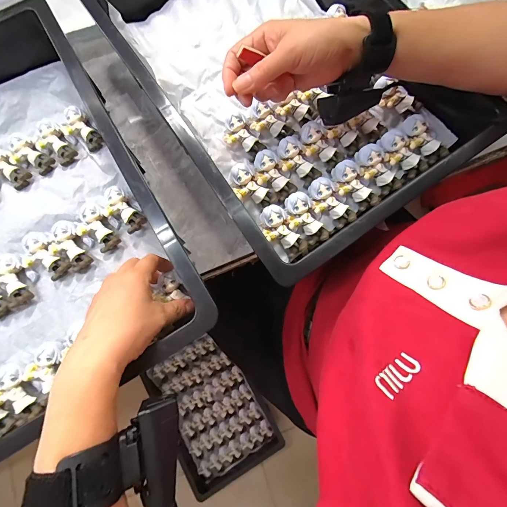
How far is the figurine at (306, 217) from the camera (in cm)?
33.7
